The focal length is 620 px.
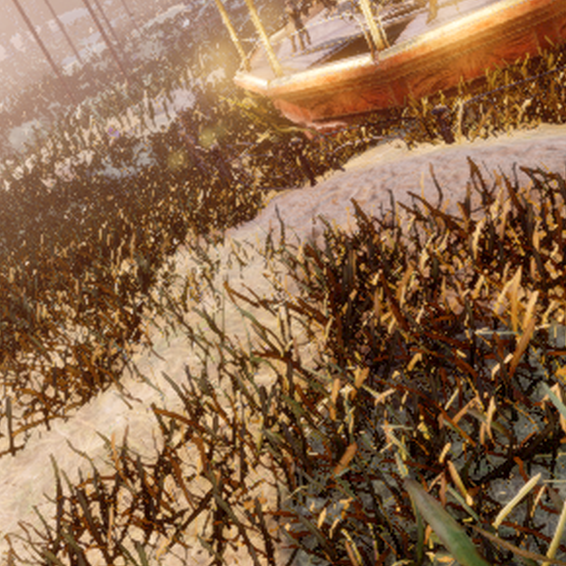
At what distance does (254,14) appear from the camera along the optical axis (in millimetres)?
9578

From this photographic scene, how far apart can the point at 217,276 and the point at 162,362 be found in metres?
1.34

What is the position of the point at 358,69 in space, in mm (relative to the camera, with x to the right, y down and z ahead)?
(956, -2964, 8794)

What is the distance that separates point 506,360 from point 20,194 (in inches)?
533

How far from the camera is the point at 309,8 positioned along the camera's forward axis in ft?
47.5

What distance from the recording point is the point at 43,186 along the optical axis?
1407 cm

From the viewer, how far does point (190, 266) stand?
646 centimetres

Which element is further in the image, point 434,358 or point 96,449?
point 96,449

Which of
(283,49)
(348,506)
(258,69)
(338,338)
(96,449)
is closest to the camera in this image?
(348,506)

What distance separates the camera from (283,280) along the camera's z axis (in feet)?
17.6

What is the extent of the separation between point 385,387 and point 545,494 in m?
1.04

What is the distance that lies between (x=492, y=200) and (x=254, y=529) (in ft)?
11.3

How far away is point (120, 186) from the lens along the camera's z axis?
1368 centimetres

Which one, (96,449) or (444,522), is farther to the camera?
(96,449)

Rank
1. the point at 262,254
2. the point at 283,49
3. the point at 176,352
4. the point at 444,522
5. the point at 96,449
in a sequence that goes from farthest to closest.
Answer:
the point at 283,49
the point at 262,254
the point at 176,352
the point at 96,449
the point at 444,522

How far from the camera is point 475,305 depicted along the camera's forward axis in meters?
3.83

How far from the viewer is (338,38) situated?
10946 mm

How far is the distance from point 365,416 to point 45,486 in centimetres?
222

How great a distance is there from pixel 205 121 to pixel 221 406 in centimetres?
1265

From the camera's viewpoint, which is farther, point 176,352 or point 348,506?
point 176,352

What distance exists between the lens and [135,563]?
3.09m

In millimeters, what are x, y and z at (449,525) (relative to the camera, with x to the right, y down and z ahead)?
(481, 735, 2083)

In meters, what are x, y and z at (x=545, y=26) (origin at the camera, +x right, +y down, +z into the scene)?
(3.24, -3.31, 8.58)
